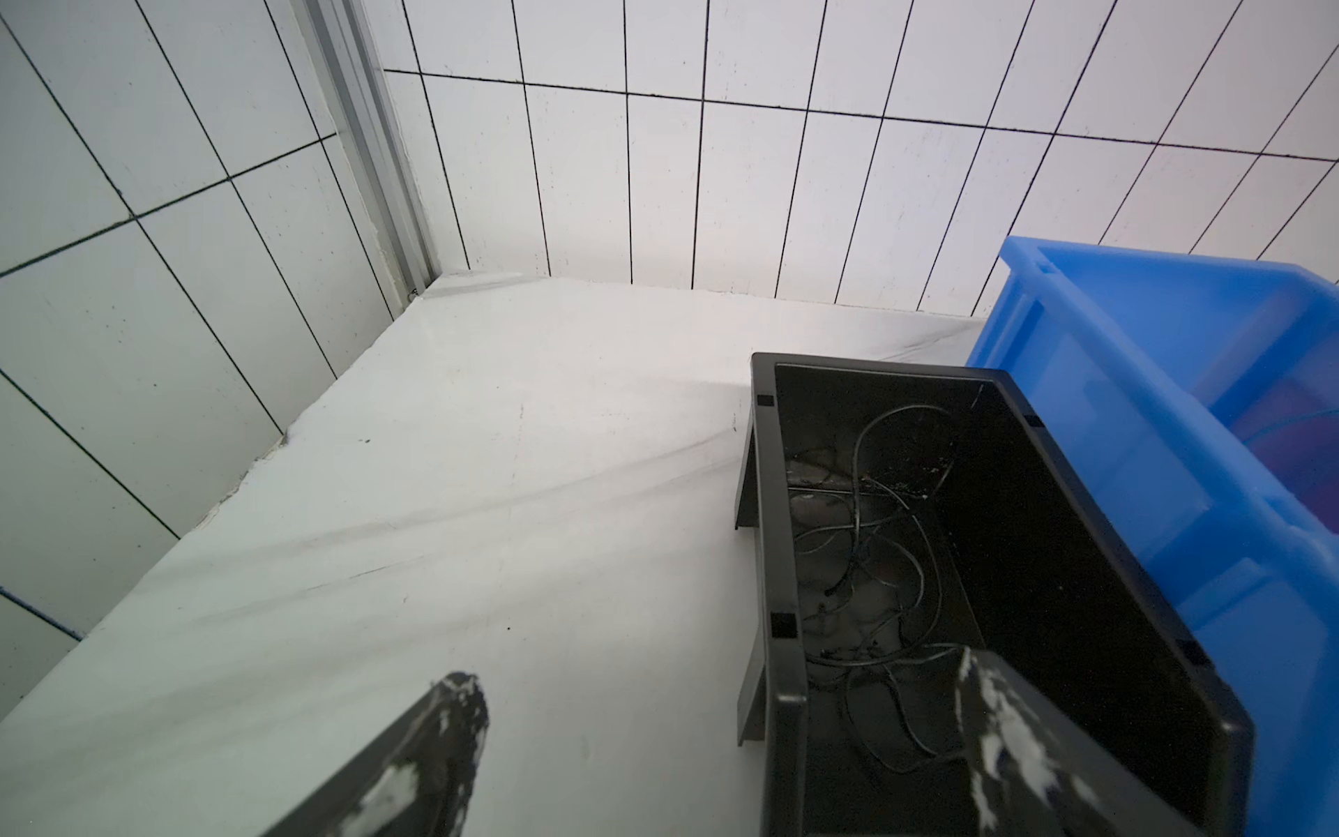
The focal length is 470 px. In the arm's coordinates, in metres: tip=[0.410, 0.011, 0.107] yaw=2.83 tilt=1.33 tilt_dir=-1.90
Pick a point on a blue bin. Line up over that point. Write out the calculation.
Blue bin: at (1155, 385)
Where the gripper would land: (670, 808)
Offset right in the picture: about 0.153 m
Offset up in the picture: about 0.087 m
Picture right, in the arm's axes = (cos(yaw), sin(yaw)) = (cos(2.83), sin(2.83)) = (-0.952, 0.307)
Picture up, in the arm's axes = (-sin(yaw), cos(yaw)) = (-0.307, -0.952)
Move = offset right * picture right + offset up * picture up = 0.153 * (-0.952, 0.307) + 0.087 * (-0.307, -0.952) = (-0.172, -0.036) m
Goal = tip + move = (0.410, 0.011) + (-0.172, -0.036) = (0.238, -0.025) m
Length of the move = sqrt((-0.172)^2 + (-0.036)^2) = 0.176 m
Already lined up (within 0.02 m)? 0.176 >= 0.02, so no
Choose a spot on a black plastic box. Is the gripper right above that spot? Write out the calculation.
Black plastic box: at (1020, 573)
Where the gripper would land: (670, 808)
Offset right in the picture: about 0.135 m
Offset up in the picture: about 0.066 m
Picture right, in the arm's axes = (cos(yaw), sin(yaw)) = (cos(2.83), sin(2.83)) = (-0.952, 0.307)
Picture up, in the arm's axes = (-sin(yaw), cos(yaw)) = (-0.307, -0.952)
Move = offset right * picture right + offset up * picture up = 0.135 * (-0.952, 0.307) + 0.066 * (-0.307, -0.952) = (-0.149, -0.021) m
Goal = tip + move = (0.410, 0.011) + (-0.149, -0.021) = (0.261, -0.010) m
Length of the move = sqrt((-0.149)^2 + (-0.021)^2) = 0.150 m
Lined up (within 0.02 m)? 0.150 >= 0.02, so no
